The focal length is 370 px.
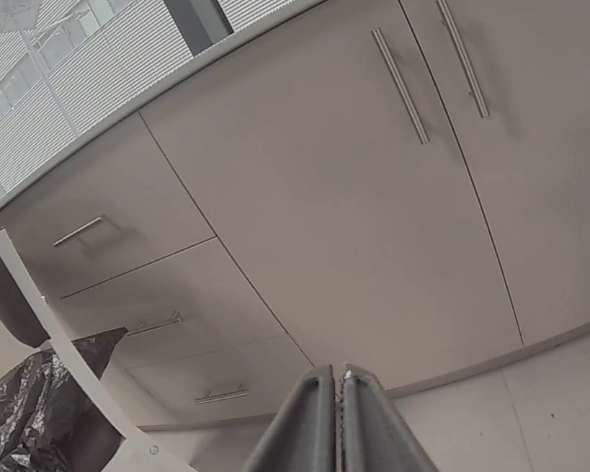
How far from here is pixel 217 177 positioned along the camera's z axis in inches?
20.56

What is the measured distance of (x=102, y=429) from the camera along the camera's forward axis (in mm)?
514

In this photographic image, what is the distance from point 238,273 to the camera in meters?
0.612

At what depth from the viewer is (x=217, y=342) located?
71.8 centimetres

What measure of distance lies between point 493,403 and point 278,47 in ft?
2.477

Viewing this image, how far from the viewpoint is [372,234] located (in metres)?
0.531

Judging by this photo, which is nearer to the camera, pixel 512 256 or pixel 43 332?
pixel 43 332

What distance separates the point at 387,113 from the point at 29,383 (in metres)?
0.662

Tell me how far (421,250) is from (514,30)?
12.78 inches

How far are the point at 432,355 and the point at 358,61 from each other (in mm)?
523

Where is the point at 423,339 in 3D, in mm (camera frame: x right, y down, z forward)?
(221, 186, 632)

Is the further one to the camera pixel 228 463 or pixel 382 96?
pixel 228 463

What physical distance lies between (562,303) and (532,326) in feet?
0.224

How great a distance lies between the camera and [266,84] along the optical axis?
0.439 meters

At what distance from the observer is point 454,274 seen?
1.797 ft

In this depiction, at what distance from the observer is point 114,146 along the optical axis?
1.710ft

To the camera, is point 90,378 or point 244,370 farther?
point 244,370

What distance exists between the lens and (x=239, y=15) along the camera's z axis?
0.863 metres

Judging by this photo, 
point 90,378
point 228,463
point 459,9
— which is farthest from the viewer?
point 228,463

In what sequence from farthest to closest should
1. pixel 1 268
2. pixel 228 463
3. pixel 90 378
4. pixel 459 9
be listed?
pixel 228 463 → pixel 90 378 → pixel 1 268 → pixel 459 9

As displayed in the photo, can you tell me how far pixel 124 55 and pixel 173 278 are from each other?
68.4 centimetres

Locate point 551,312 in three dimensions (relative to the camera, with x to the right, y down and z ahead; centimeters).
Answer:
(43.7, 14.6, 56.2)

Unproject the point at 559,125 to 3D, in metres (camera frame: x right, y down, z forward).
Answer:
(0.341, -0.133, 0.397)
